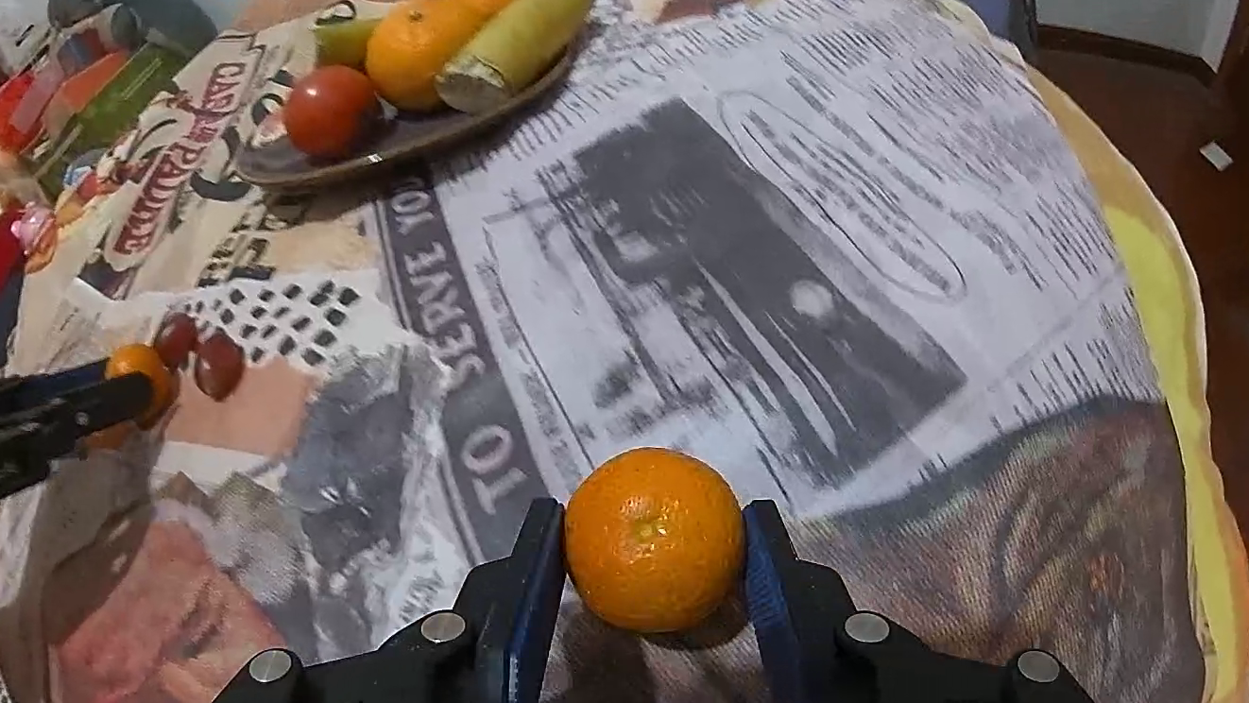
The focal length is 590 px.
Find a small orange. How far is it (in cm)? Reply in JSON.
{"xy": [652, 524], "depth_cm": 10.1}
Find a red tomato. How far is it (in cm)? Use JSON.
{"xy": [326, 111], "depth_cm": 22.6}
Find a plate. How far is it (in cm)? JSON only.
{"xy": [268, 162], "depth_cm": 24.6}
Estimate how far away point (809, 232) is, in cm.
18.1
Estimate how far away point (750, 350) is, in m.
0.160
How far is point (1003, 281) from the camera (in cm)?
15.8
